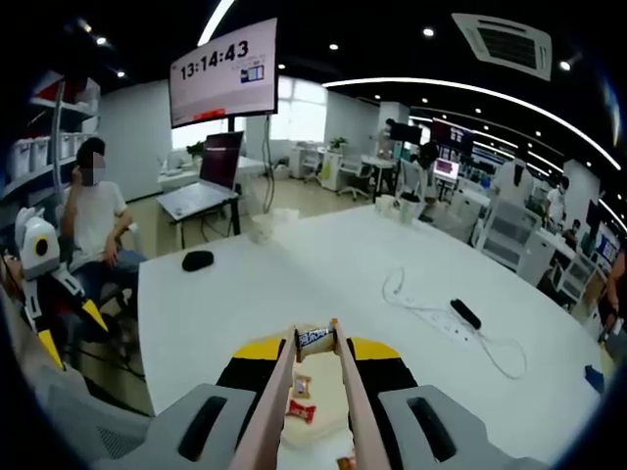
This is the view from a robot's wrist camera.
Estimate the distance from the camera to the tray located at column 324, row 394. No need to be exact. About 26 cm.
What's the straight distance from the spot at column 426, row 384 over to the tray located at column 324, row 394? No need to be exact. About 19 cm.
Assess if the spot at column 331, row 209 is at a larger distance from the camera than the spot at column 471, row 152. Write 1 for yes and 0 for no. 1
Quick one: depth of the small wrapped snack located at column 315, row 338? No need to be exact. About 12 cm.
